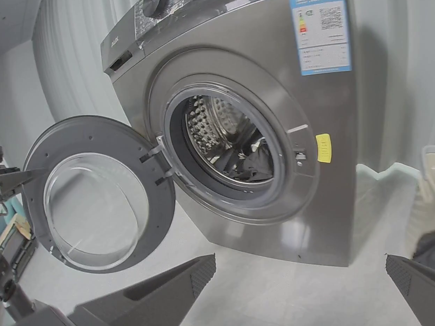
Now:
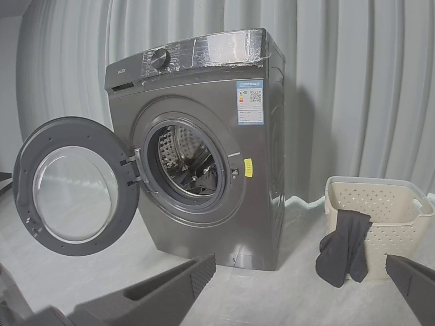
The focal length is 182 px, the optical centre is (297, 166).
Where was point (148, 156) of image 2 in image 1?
[174, 143]
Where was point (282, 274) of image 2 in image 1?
[357, 270]
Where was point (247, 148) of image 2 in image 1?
[318, 114]
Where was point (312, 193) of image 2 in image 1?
[384, 160]
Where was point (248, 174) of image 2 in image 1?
[324, 158]
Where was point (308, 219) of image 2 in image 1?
[381, 194]
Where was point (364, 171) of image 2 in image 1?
out of view
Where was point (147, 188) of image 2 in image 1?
[183, 182]
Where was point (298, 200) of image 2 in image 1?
[365, 169]
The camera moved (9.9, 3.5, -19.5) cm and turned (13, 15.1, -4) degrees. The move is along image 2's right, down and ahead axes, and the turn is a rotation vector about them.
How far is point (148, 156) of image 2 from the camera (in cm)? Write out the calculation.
Same point in image 1: (174, 143)
Lens distortion: too large to triangulate
Depth ≈ 52.2 cm
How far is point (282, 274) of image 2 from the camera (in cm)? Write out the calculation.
Same point in image 1: (357, 270)
Lens distortion: too large to triangulate
Depth ≈ 68.7 cm
